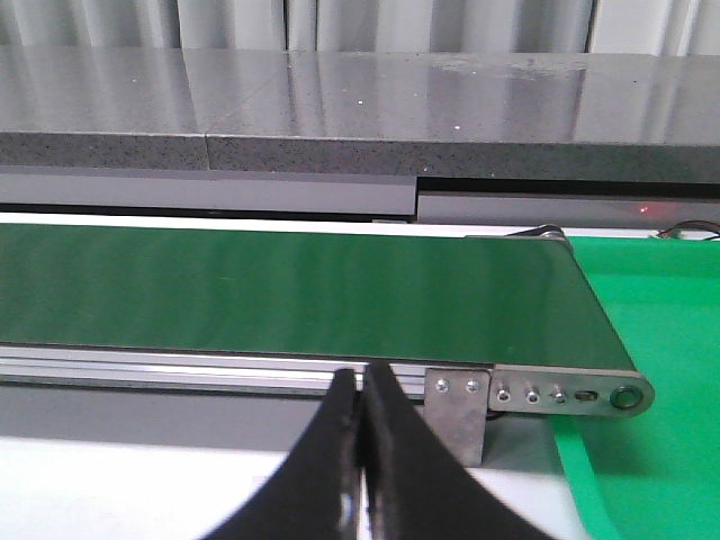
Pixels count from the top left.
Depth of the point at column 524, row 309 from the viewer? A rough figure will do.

33 centimetres

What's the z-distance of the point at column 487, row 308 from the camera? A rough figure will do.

33 centimetres

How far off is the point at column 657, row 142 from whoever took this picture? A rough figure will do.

54 centimetres

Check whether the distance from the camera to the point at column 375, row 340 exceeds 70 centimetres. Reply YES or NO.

NO

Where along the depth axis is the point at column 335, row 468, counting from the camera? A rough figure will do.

8 centimetres

